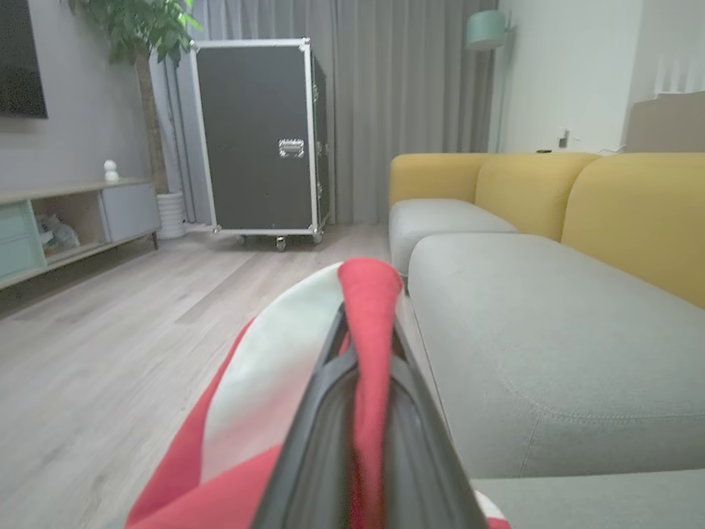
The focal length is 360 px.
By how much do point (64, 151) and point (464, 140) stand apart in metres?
3.038

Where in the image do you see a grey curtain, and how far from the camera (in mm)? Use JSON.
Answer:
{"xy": [399, 95], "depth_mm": 3242}

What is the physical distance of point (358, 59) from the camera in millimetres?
3179

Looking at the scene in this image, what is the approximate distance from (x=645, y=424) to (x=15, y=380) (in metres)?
1.581

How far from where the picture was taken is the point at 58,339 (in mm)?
1342

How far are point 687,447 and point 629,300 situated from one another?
1.218ft

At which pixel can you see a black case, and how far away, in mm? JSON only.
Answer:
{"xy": [257, 135], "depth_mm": 2289}

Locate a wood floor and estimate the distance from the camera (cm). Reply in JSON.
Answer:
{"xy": [77, 352], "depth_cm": 125.0}

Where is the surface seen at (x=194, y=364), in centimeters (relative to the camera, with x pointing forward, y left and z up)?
(118.5, 52.1, -33.1)

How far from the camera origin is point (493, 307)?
0.740 metres

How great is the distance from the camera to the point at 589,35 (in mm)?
1754

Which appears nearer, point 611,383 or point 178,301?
point 611,383

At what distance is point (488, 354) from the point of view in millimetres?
606

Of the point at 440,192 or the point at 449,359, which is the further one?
the point at 440,192

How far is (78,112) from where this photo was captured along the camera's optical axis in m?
2.296

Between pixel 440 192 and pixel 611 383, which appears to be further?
pixel 440 192

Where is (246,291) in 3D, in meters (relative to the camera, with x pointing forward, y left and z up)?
(1.816, 0.531, -0.136)

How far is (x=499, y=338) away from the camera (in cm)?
63.2

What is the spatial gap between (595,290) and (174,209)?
281.5 centimetres

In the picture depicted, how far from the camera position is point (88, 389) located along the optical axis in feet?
3.441
